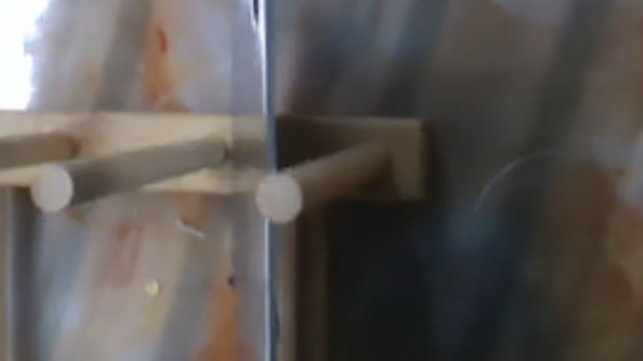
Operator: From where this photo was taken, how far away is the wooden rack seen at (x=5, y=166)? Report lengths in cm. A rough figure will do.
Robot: 26 cm
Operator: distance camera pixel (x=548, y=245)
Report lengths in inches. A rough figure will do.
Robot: 11 in
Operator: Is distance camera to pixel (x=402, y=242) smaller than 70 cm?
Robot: Yes
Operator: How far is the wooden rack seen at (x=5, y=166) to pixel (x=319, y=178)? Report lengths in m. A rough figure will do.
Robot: 0.10 m
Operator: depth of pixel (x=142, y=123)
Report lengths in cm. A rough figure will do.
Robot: 29 cm
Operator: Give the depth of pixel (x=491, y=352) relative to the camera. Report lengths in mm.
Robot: 288 mm
